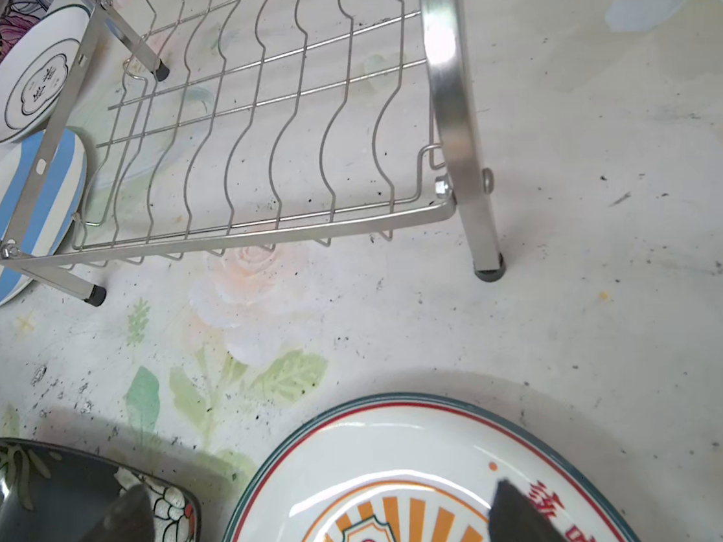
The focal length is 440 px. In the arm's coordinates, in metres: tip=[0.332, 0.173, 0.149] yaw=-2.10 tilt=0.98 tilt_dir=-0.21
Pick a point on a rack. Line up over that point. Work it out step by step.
Rack: pixel (286, 119)
Where the gripper would land: (446, 490)
Offset right in the image ≈ -0.095 m
Offset up in the image ≈ 0.246 m
Image right, in the arm's axes = (cos(yaw), sin(yaw)) = (cos(-2.10), sin(-2.10)) = (-0.505, -0.863)
Image up, in the arm's axes = (-sin(yaw), cos(yaw)) = (0.863, -0.505)
Move = offset right × image right + offset up × image up = -0.095 × (-0.505, -0.863) + 0.246 × (0.863, -0.505) = (0.260, -0.042) m
Goal = tip + move = (0.332, 0.173) + (0.260, -0.042) = (0.592, 0.131) m
Length of the move = √(0.260² + (-0.042)²) = 0.263 m
Lined up to begin with (within 0.02 m)? 0.263 ≥ 0.02, so no
